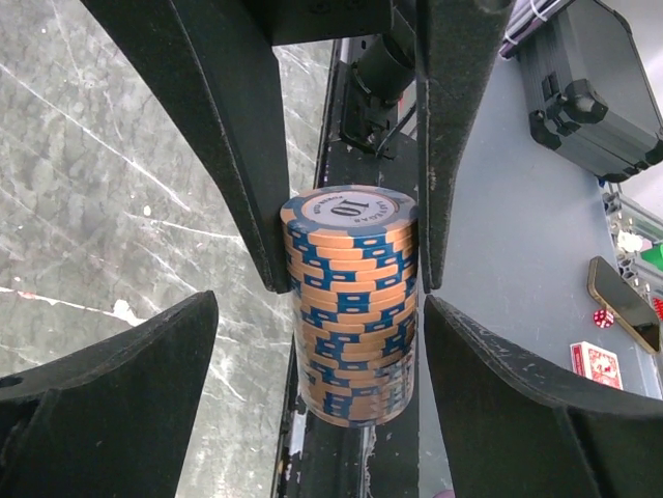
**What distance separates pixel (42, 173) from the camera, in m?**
0.318 m

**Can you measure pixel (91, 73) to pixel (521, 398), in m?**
0.410 m

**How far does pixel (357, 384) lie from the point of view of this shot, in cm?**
13.1 cm

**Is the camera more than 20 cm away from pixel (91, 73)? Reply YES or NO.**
YES

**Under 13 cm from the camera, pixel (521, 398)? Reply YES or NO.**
YES

